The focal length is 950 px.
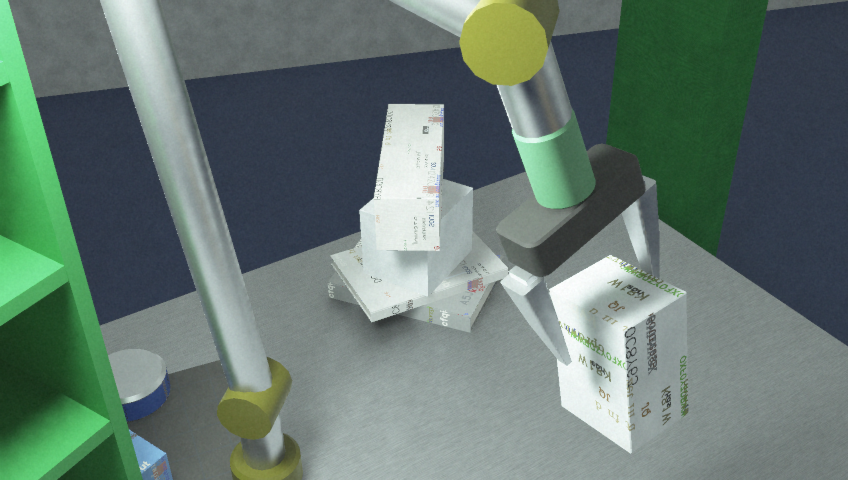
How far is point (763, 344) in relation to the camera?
3.591 feet

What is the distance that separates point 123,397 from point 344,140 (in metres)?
1.957

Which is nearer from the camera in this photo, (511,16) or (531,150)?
(511,16)

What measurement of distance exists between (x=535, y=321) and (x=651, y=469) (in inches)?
14.08

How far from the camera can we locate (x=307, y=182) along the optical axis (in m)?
2.697

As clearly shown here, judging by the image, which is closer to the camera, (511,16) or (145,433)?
(511,16)

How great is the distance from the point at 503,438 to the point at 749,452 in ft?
0.816

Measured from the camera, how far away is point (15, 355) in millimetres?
815

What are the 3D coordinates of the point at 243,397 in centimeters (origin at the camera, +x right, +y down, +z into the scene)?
(-16.0, 14.0, 84.3)

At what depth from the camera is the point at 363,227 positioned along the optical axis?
1.110m

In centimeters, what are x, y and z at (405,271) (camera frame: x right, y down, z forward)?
(-2.2, 3.7, 111.1)

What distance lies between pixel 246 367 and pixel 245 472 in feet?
0.434

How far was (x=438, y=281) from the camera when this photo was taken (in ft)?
3.693

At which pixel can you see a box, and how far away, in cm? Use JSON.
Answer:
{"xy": [623, 351], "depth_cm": 69.0}

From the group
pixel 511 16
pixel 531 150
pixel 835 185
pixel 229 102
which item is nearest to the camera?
pixel 511 16

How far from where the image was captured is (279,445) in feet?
2.965

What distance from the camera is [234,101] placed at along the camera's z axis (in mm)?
3106

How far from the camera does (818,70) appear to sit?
3.227 metres
